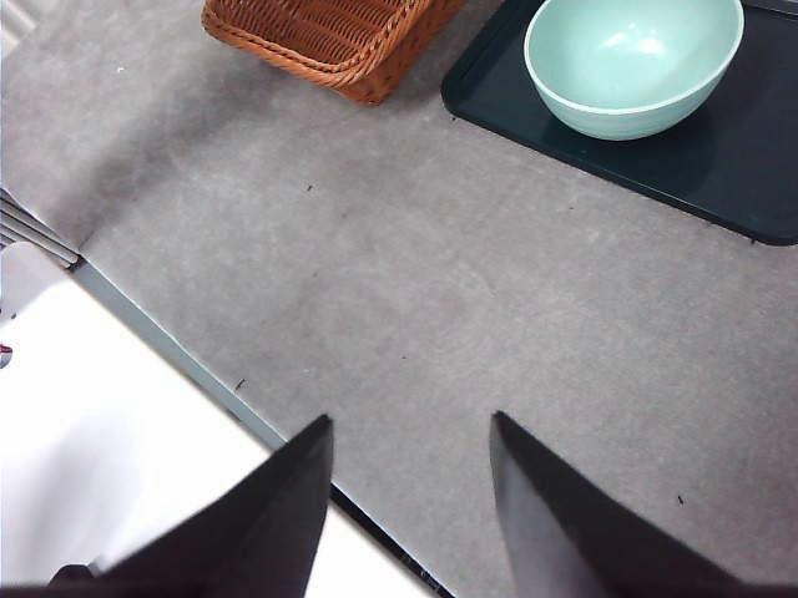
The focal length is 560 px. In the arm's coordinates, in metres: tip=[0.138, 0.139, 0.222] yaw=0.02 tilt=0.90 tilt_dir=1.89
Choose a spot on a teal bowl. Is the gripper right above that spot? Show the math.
Teal bowl: at (621, 69)
Where the gripper would land: (541, 524)
Offset right in the image ≈ 0.083 m
Offset up in the image ≈ 0.286 m
Image right, in the arm's axes = (cos(yaw), sin(yaw)) = (cos(0.02), sin(0.02)) = (1.000, 0.020)
Image up, in the arm's axes = (-sin(yaw), cos(yaw)) = (-0.020, 1.000)
Move = offset right × image right + offset up × image up = 0.083 × (1.000, 0.020) + 0.286 × (-0.020, 1.000) = (0.077, 0.288) m
Target = tip + move = (0.138, 0.139) + (0.077, 0.288) = (0.215, 0.427) m
Distance to move = √(0.077² + 0.288²) = 0.298 m
Lined up (within 0.02 m)? 0.298 ≥ 0.02, so no
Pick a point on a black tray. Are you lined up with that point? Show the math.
Black tray: at (725, 165)
Where the gripper would land: (541, 524)
Offset right in the image ≈ 0.127 m
Offset up in the image ≈ 0.197 m
Image right, in the arm's axes = (cos(yaw), sin(yaw)) = (cos(0.02), sin(0.02)) = (1.000, 0.020)
Image up, in the arm's axes = (-sin(yaw), cos(yaw)) = (-0.020, 1.000)
Move = offset right × image right + offset up × image up = 0.127 × (1.000, 0.020) + 0.197 × (-0.020, 1.000) = (0.123, 0.200) m
Target = tip + move = (0.138, 0.139) + (0.123, 0.200) = (0.261, 0.339) m
Distance to move = √(0.123² + 0.200²) = 0.235 m
Lined up (within 0.02 m)? 0.235 ≥ 0.02, so no
